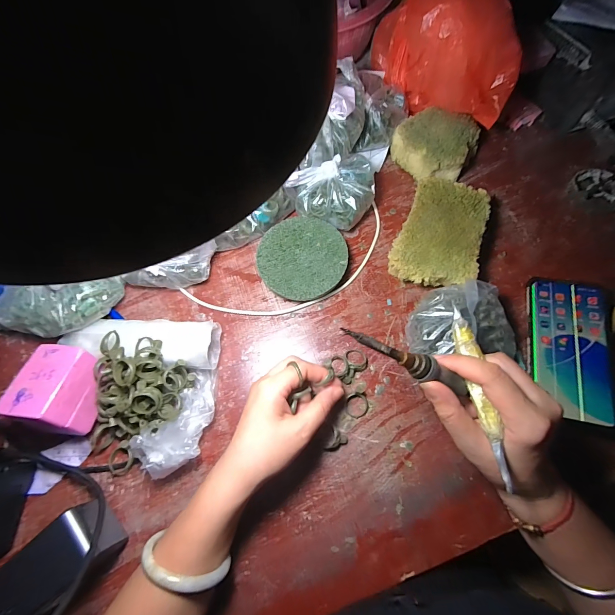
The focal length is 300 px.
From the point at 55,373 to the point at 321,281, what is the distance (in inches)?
10.83

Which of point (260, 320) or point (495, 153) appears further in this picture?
point (495, 153)

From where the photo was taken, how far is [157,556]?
0.24 meters

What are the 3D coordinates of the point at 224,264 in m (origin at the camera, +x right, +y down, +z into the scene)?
(-0.108, -0.056, 0.396)

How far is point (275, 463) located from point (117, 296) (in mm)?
260

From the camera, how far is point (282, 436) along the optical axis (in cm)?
25.7

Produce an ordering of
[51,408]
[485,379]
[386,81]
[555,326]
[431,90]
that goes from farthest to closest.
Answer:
1. [386,81]
2. [431,90]
3. [555,326]
4. [51,408]
5. [485,379]

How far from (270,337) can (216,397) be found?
89mm

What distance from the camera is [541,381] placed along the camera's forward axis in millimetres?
325

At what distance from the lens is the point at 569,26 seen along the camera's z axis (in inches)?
16.43

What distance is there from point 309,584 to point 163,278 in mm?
340

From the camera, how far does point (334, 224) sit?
382mm

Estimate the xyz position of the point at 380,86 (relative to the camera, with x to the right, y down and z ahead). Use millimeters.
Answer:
(98, -298, 411)

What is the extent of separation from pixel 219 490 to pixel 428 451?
0.21 meters

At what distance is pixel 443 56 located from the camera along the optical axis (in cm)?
33.9

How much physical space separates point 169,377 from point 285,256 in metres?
0.19

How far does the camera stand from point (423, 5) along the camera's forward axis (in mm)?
328

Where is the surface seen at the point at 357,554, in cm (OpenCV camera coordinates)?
(4.7, 23.0, 28.3)

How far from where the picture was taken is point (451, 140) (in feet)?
1.33

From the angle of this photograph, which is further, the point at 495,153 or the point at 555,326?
the point at 495,153

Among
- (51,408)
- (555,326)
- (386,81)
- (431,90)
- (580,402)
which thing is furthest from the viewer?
(386,81)

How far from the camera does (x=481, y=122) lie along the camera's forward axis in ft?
1.34
